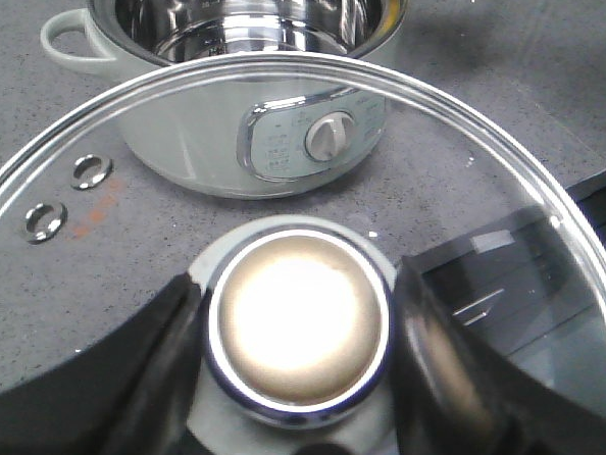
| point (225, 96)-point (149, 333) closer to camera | Point (149, 333). |
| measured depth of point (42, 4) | 594mm. |
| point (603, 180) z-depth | 448mm. |
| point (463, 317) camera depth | 364mm. |
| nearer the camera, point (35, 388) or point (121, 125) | Point (35, 388). |
